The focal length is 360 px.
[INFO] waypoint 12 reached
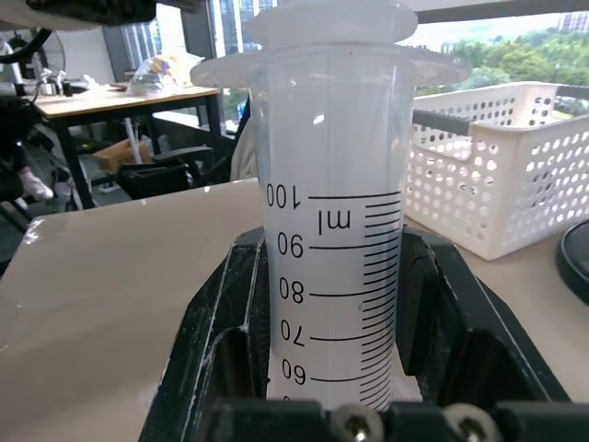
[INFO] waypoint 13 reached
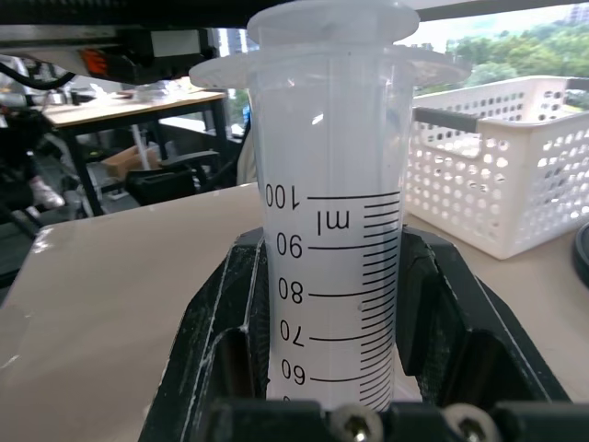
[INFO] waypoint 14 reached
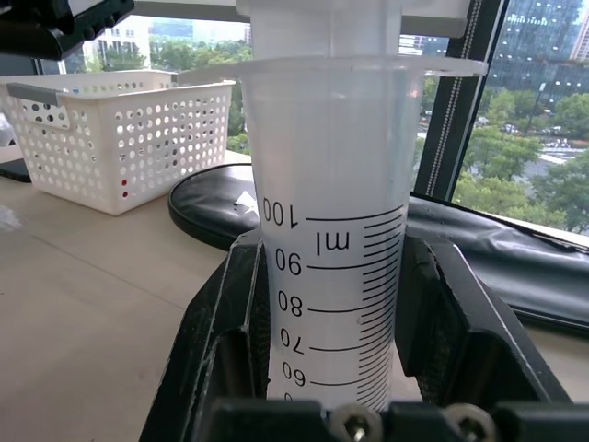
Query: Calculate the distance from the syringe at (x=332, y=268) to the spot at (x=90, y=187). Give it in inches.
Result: Estimated: 15.3 inches.
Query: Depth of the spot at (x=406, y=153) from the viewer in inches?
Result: The depth is 3.0 inches.
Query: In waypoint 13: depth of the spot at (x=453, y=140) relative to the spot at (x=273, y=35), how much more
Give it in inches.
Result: The spot at (x=453, y=140) sits 10.8 inches further back.
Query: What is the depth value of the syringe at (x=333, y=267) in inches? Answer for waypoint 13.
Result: 3.0 inches, roughly.
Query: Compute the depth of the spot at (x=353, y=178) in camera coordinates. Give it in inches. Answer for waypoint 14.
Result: That's 2.8 inches.
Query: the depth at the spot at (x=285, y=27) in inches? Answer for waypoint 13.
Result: Its depth is about 2.8 inches.
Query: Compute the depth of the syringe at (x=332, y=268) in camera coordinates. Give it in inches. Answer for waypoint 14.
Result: 3.0 inches or so.
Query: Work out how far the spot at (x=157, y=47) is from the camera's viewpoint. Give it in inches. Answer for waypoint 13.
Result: About 4.0 inches.
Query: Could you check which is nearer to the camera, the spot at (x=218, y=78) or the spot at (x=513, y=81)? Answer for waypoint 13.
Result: The closer one is the spot at (x=218, y=78).
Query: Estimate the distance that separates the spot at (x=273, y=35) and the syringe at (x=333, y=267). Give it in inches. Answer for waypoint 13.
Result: approx 1.9 inches
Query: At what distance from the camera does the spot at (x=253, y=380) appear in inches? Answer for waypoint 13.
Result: The camera is 2.5 inches from the spot at (x=253, y=380).
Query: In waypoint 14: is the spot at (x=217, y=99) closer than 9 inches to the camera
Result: no
